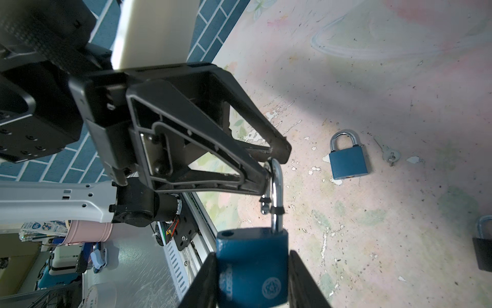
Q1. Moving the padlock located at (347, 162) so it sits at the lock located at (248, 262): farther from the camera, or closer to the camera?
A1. Closer.

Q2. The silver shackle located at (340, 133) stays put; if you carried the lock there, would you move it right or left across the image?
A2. Right.

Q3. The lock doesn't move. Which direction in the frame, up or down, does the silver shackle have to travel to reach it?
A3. Down.

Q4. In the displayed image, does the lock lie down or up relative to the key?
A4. Down.

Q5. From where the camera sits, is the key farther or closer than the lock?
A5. Farther.

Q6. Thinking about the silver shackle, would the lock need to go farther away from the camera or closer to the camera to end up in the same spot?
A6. Farther.

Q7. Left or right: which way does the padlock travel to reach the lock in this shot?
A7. Left.

